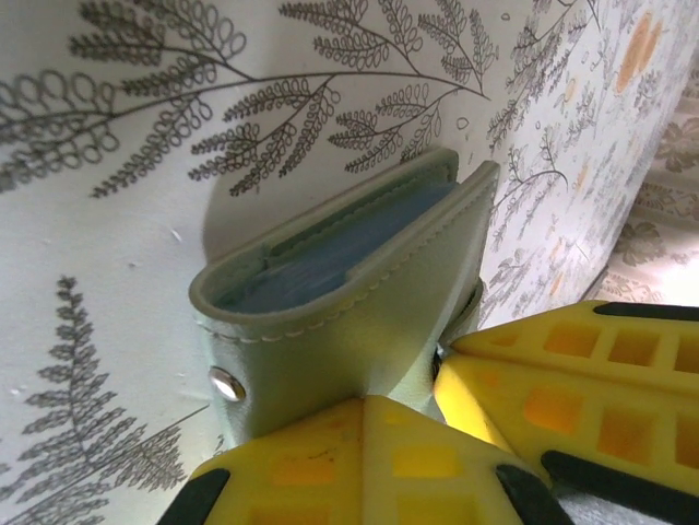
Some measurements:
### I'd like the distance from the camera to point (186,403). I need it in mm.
Estimated at 73 mm.

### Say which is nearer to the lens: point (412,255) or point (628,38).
Point (412,255) is closest.

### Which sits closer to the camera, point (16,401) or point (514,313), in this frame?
Point (16,401) is closer to the camera.

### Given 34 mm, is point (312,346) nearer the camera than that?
no

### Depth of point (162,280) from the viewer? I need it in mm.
Looks like 60 mm.

